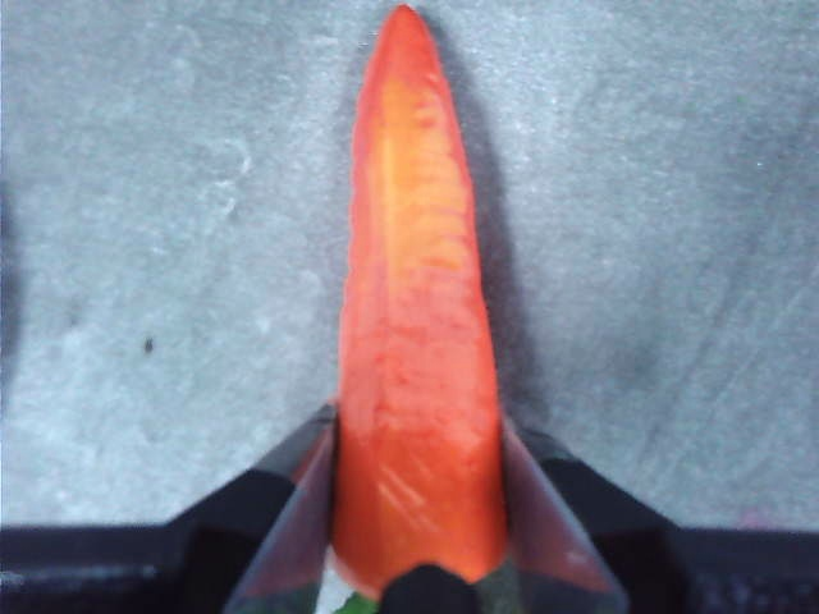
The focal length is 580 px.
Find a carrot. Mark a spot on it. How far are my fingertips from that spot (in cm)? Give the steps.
Where the fingertips would meet: pixel (419, 416), depth ≈ 13.4 cm
Carrot: pixel (419, 489), depth ≈ 10.3 cm
Ahead = object depth - fingertip depth = 10.3 - 13.4 = -3.1 cm
Right of the fingertips ≈ 0.0 cm
Down from the fingertips ≈ 0.7 cm
Distance = √(ahead² + right² + down²) = √((-3.1)² + 0.0² + 0.7²) = 3.2 cm
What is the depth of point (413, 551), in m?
0.099
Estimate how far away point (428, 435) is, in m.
0.106
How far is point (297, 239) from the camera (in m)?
0.162
